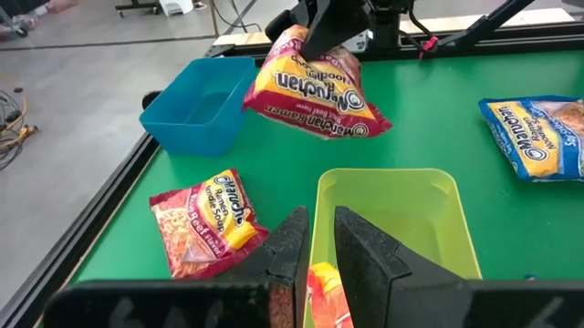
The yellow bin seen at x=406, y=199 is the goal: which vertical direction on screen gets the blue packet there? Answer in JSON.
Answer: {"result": "down"}
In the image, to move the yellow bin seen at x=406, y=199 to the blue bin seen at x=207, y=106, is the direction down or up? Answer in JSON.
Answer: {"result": "up"}
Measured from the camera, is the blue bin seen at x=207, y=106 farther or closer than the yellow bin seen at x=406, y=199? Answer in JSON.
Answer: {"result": "farther"}
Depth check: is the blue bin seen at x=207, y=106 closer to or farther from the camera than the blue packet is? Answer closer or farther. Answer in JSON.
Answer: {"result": "farther"}
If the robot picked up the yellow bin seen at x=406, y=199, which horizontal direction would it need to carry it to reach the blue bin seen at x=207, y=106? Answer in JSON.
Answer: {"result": "left"}
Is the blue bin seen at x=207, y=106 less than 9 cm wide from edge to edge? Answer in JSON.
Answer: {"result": false}
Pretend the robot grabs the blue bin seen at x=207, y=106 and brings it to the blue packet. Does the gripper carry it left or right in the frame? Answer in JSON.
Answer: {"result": "right"}
